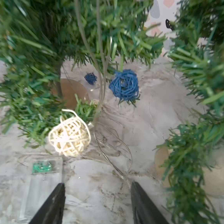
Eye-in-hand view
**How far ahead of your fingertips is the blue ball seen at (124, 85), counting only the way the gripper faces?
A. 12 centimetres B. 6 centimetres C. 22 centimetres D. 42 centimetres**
B

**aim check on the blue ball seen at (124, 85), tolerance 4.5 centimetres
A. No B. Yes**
A

